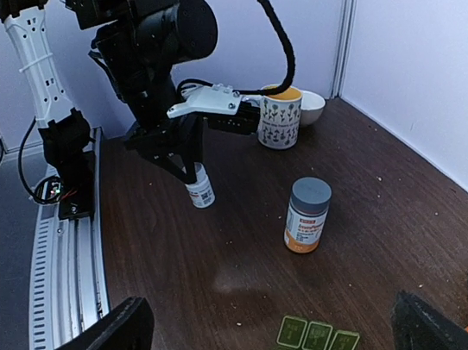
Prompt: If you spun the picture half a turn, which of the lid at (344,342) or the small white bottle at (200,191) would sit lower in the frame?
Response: the small white bottle

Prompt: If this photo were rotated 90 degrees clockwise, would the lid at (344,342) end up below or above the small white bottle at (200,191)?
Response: below

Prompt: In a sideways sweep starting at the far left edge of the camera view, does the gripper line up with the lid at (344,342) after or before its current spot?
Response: after

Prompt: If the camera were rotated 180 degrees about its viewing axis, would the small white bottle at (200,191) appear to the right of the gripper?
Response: yes

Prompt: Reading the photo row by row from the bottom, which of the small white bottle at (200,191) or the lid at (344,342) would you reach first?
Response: the lid

